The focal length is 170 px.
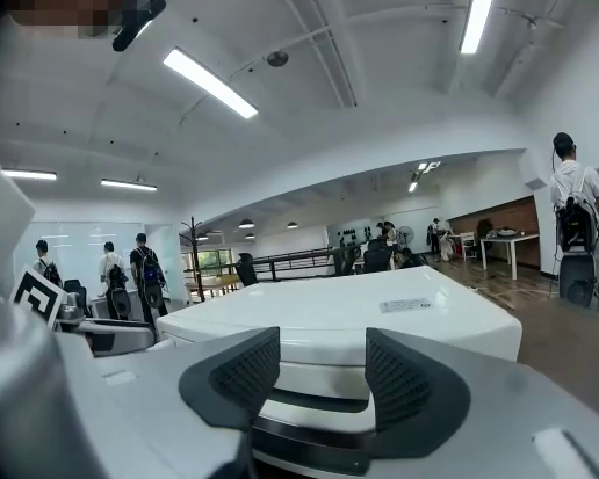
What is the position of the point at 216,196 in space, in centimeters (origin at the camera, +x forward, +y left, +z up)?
(380.2, 188.9, 96.6)

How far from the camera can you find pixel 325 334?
126 mm

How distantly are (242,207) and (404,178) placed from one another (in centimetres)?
395.9

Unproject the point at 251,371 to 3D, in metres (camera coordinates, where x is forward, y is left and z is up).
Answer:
(0.070, 0.024, -0.061)

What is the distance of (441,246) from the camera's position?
156.08 inches

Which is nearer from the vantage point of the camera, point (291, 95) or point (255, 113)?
point (255, 113)

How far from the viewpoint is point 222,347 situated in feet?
0.218

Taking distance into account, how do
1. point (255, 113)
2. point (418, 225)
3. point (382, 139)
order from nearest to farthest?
point (255, 113)
point (382, 139)
point (418, 225)

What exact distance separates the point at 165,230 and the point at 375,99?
5.709 metres

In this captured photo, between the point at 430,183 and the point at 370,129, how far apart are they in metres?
2.621

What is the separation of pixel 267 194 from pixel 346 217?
2264 millimetres

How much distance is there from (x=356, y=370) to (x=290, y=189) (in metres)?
3.026

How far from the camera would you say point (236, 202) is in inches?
139.55

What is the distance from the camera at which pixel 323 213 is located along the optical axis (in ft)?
15.360

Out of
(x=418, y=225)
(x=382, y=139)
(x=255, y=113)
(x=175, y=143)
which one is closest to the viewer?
(x=255, y=113)

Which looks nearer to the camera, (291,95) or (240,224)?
(291,95)

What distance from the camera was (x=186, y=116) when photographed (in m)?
2.382

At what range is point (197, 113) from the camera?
238.3 cm

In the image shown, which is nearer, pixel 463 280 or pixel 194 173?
pixel 463 280

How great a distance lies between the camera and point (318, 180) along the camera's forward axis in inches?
107.63

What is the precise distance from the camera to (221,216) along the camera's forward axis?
3.834m

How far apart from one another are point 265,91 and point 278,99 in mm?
256

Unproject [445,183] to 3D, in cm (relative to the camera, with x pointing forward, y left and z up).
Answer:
(345.2, -367.5, 147.8)
